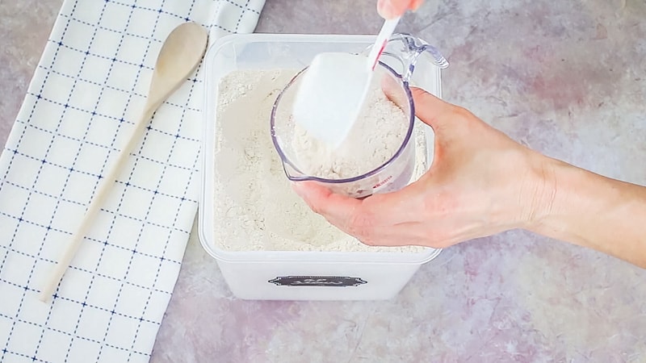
What is the depth value of pixel column 146, row 223 in centimeters?
100.8 centimeters
How much distance separates the camera from the wooden spoon in centimeters?
102.3 centimeters
Kindly provide the distance between pixel column 265, row 77 and the white plastic container @ column 298, row 264. [centimeters]
16.0 centimeters
What's the camera depth reading for the white spatula @ column 337, row 90 in centimeters?
76.8 centimeters
Who's farther from the camera here, pixel column 141, row 170 or the measuring cup @ column 394, row 90?
pixel column 141, row 170
From the camera's point of view, is the white plastic container @ column 298, row 264 more than 50 centimeters away?
yes
For this image, determine the depth of pixel column 265, row 77. [centimeters]
92.8 centimeters
what is distance of pixel column 531, row 168 to the camera
[centimeters]
80.4 centimeters
